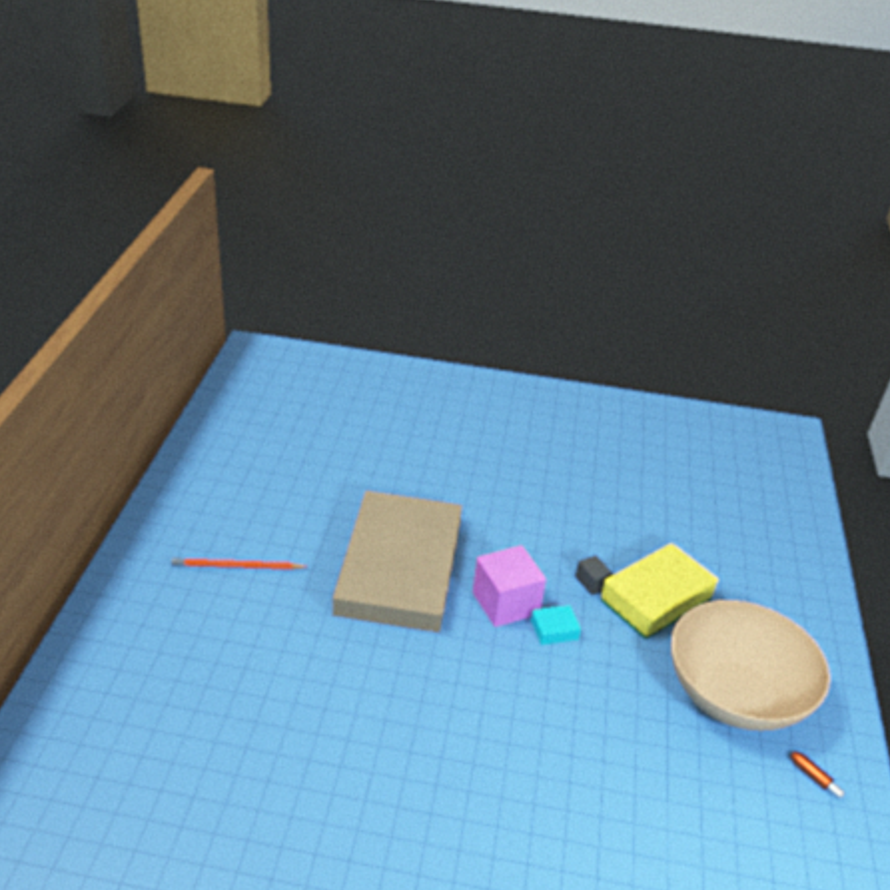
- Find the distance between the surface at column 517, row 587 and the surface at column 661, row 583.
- 15.9 centimetres
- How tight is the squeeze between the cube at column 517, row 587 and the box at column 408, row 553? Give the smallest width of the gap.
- 2.6 centimetres
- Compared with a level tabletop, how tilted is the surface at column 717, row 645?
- 47°
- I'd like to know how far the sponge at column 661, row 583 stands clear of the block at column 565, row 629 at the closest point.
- 4.4 centimetres
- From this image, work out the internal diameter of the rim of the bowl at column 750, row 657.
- 14.2 centimetres
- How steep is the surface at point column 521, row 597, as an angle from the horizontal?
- 89°
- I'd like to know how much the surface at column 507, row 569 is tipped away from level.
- 0°
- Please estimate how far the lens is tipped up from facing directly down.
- 52°
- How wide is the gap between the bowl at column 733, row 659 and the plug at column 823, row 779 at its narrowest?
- 2.4 centimetres
